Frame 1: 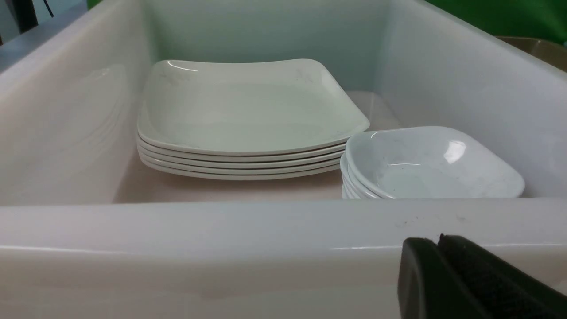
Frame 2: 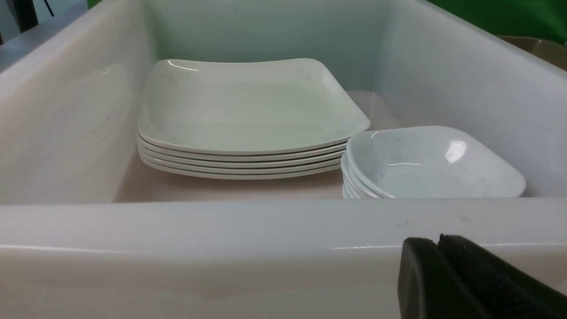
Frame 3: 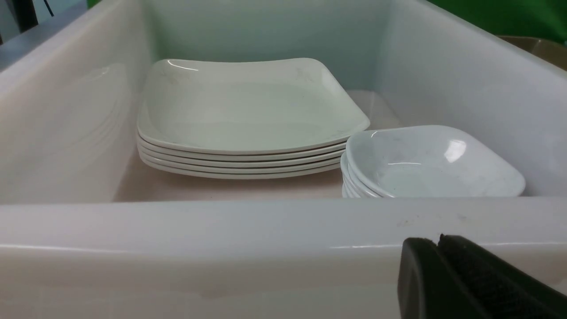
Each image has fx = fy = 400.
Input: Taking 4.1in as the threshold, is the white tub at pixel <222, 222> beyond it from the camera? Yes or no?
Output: Yes
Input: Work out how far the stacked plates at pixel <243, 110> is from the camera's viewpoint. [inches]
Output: Roughly 18.0in
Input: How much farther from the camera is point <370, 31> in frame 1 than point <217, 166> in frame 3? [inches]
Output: 8.3in
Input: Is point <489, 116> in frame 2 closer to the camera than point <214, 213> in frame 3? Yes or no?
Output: No
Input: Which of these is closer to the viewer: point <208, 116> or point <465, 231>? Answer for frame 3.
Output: Point <465, 231>
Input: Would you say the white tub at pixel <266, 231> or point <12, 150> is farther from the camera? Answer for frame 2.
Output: Point <12, 150>
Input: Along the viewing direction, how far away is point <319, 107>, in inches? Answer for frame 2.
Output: Roughly 18.2in
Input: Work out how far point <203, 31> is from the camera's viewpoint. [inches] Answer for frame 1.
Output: Roughly 20.7in
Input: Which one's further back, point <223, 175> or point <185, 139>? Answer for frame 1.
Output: Point <185, 139>
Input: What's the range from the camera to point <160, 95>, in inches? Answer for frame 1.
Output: Roughly 17.6in
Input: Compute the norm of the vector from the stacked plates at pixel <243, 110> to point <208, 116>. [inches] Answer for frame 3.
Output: Roughly 1.6in
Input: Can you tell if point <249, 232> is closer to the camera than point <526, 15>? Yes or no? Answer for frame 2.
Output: Yes
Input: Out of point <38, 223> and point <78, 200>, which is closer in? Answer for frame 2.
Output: Point <38, 223>
